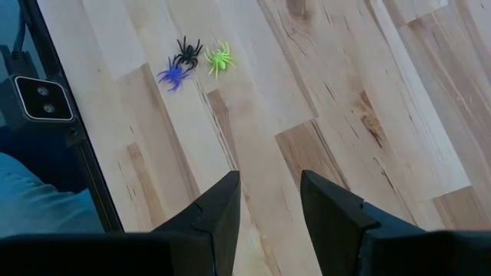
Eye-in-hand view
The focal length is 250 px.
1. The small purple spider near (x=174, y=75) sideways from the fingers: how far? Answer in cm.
Left by 8.6 cm.
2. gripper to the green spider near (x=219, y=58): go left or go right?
Left.
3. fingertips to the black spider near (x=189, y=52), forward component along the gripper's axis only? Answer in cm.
Around 16.4 cm.
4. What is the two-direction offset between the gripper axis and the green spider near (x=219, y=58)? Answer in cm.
Left by 4.1 cm, up by 4.3 cm.
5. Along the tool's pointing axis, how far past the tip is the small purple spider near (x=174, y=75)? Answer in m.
Around 0.160 m.
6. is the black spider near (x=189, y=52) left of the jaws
Yes.
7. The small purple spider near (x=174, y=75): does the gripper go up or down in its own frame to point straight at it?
Up.
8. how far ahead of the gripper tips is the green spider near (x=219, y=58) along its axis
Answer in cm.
Around 15.5 cm.
